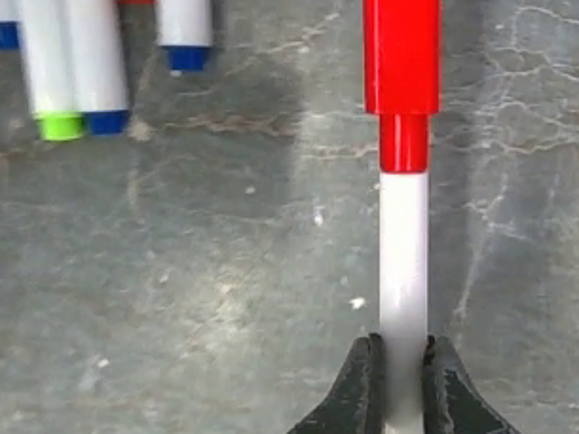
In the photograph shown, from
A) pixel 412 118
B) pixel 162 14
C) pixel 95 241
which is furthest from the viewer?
pixel 95 241

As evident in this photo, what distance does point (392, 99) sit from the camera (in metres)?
0.128

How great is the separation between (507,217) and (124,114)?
8.4cm

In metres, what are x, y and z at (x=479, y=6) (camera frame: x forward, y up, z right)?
(0.147, 0.042, 0.038)

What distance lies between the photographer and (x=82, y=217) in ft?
0.582

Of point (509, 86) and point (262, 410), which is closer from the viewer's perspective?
point (509, 86)

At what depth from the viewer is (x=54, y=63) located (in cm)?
16.4

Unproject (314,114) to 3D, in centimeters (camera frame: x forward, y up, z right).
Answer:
(15.9, 2.1, 0.6)

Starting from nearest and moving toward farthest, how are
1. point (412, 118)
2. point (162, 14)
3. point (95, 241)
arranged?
point (412, 118) < point (162, 14) < point (95, 241)

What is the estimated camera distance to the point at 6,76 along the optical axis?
0.578 feet

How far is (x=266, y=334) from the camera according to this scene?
0.560 feet

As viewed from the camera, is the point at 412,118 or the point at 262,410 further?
the point at 262,410

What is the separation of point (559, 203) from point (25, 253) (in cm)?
12.1

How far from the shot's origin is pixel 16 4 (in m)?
0.165

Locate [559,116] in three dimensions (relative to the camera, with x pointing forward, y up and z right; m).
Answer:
(0.146, 0.021, 0.055)

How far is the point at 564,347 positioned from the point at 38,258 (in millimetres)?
121

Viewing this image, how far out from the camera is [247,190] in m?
0.166

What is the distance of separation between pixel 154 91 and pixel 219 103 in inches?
0.57

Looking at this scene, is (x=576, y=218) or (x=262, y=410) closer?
(x=576, y=218)

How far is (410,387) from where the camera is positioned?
0.110 meters

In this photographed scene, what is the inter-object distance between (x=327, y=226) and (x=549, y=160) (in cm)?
4.9

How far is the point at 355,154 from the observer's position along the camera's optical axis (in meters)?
0.158
